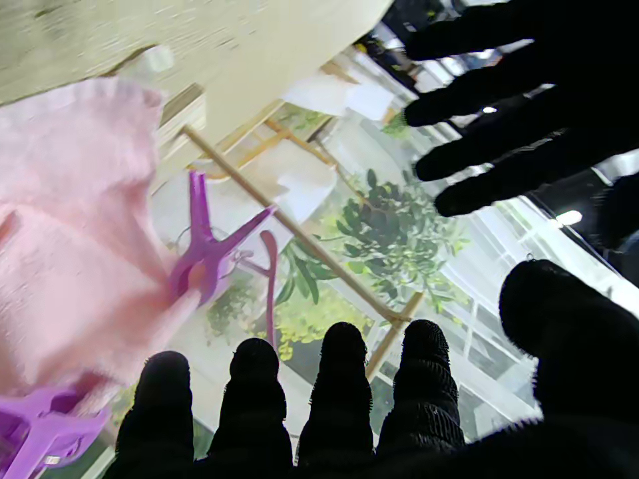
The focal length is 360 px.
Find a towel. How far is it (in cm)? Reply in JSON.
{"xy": [55, 310], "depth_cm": 29.5}
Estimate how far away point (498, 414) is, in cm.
68.6
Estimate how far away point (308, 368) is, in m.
0.61
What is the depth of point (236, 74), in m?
0.46
